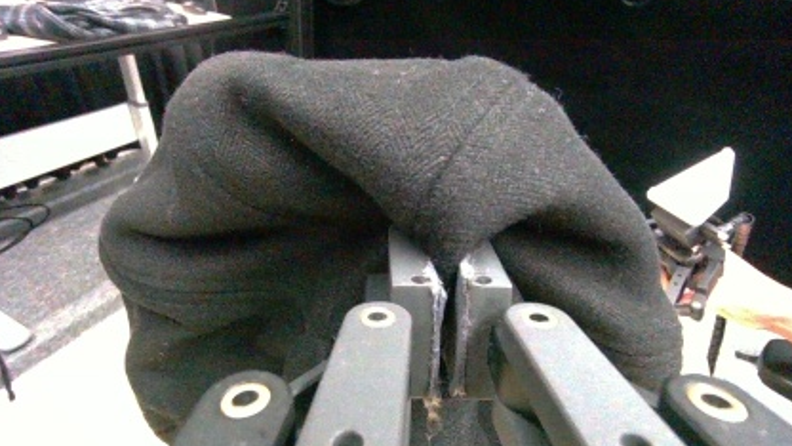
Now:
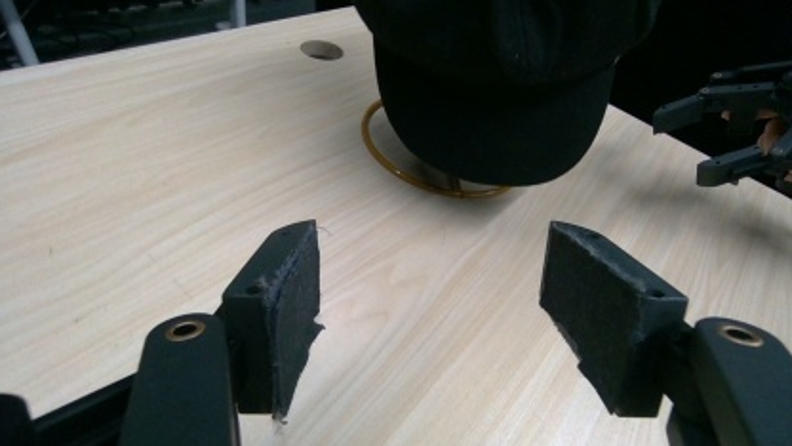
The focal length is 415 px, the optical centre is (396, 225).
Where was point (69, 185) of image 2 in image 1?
out of view
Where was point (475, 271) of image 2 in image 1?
out of view
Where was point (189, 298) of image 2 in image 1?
out of view
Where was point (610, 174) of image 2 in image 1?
hidden
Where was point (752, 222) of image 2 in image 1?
hidden
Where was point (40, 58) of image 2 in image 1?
out of view
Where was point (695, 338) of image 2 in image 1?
on the gripper
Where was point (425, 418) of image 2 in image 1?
out of view
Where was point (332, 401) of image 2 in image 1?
out of view
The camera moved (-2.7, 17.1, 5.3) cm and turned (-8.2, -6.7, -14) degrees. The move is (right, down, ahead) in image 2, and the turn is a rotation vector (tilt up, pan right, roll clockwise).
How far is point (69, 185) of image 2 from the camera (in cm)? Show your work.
Match in image 1: out of view, so can't triangulate
Depth by eye ≈ 27.3 cm
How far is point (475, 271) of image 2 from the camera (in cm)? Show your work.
Match in image 1: out of view, so can't triangulate
Depth by eye ≈ 29.8 cm
